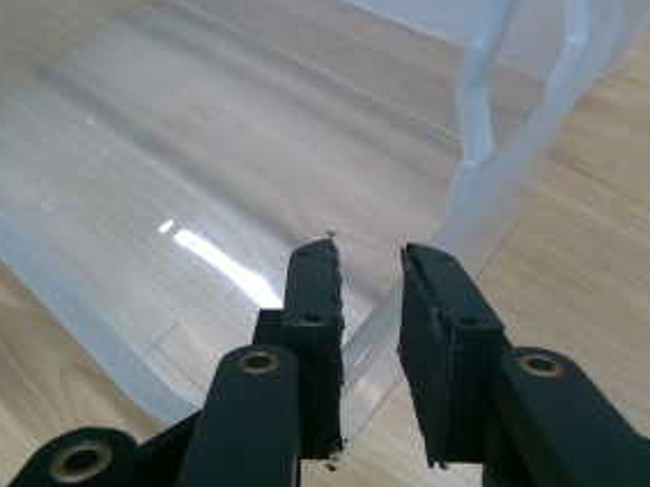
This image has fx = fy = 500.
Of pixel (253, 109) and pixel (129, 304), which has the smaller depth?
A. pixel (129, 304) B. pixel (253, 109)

A

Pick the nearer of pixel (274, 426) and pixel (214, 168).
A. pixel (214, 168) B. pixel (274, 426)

B

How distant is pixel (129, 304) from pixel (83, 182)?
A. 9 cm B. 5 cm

A

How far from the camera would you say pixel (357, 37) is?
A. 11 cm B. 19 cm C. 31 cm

C

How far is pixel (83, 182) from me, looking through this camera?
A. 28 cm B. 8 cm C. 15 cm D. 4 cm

A

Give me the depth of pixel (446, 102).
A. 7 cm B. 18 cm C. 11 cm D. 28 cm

D

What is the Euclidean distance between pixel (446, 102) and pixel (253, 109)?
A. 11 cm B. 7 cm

A

